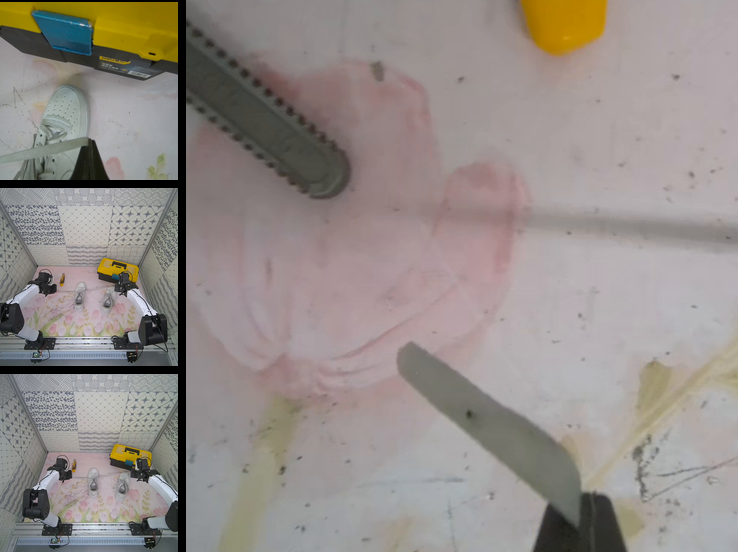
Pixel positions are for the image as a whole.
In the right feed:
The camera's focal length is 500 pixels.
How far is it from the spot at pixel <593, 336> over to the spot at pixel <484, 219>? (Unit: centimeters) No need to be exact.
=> 6 centimetres
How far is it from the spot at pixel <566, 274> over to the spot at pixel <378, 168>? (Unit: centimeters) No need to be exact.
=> 7 centimetres
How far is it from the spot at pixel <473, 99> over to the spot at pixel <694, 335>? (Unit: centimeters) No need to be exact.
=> 12 centimetres
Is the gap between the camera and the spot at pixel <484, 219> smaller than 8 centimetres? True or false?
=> false
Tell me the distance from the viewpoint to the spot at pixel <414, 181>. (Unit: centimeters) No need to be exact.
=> 18 centimetres
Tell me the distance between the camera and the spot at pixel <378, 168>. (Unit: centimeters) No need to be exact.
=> 18 centimetres
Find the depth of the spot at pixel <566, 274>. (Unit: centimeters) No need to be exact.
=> 18 centimetres
